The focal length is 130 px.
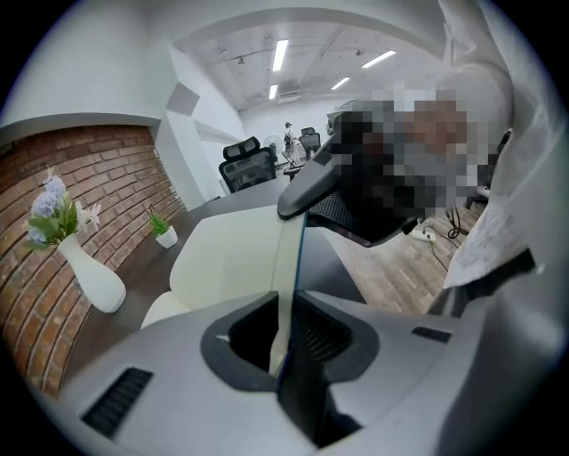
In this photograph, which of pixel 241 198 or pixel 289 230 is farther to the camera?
pixel 241 198

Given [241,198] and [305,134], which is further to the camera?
[305,134]

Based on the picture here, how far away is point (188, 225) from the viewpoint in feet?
1.458

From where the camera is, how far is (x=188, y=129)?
856 millimetres

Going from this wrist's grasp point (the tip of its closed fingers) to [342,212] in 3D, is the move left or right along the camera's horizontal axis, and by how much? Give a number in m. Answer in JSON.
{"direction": "right", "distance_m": 0.047}

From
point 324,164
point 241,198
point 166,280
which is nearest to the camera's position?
point 324,164

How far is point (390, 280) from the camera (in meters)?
0.776

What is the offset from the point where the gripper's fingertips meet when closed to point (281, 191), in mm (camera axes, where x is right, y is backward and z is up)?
(-22, -343, 177)

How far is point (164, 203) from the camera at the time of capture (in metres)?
0.736

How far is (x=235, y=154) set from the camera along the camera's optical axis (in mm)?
1140

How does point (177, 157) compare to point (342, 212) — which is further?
point (177, 157)

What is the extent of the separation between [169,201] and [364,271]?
5.051 ft

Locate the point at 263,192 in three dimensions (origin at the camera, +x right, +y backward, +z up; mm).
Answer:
(-84, -502, 135)

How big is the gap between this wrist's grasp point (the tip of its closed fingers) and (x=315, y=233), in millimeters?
130

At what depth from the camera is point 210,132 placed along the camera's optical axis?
159.3 centimetres

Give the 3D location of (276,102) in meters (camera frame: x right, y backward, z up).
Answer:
(-0.334, -3.726, 4.434)

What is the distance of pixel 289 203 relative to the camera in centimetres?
12.1

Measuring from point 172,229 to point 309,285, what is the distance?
0.438 m

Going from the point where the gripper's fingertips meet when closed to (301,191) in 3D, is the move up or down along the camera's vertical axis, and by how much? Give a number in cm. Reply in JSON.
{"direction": "up", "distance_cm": 8.5}

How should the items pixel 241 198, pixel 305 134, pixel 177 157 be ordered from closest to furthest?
pixel 241 198 < pixel 177 157 < pixel 305 134

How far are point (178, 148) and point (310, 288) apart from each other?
1190 millimetres

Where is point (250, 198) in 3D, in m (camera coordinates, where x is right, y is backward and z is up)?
(-0.132, -0.487, 0.111)

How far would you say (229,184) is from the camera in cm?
117.4

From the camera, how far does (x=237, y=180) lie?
1.180 meters

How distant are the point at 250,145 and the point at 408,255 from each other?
1711 millimetres

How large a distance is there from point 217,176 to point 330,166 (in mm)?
1464

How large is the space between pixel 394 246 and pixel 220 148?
9.820 ft
